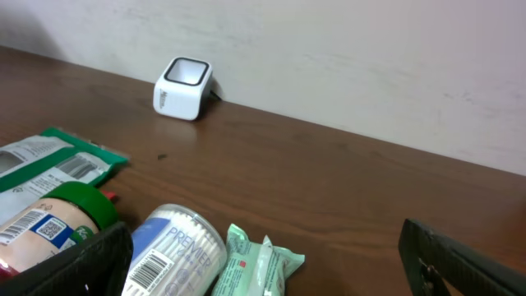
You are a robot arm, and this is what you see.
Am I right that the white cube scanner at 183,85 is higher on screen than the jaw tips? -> Yes.
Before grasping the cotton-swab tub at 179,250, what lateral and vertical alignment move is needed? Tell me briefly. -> Correction is 5.9 cm to the left and 7.8 cm down.
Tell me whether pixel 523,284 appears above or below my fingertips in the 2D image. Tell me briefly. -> In the 2D image, pixel 523,284 is below the fingertips.
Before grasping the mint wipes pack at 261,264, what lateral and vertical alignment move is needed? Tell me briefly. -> Correction is 0.0 cm to the right and 12.5 cm down.
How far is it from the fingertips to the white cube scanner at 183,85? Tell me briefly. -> Around 44.9 cm to the white cube scanner at 183,85.
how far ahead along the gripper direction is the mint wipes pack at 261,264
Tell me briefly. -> Close to 10.2 cm.
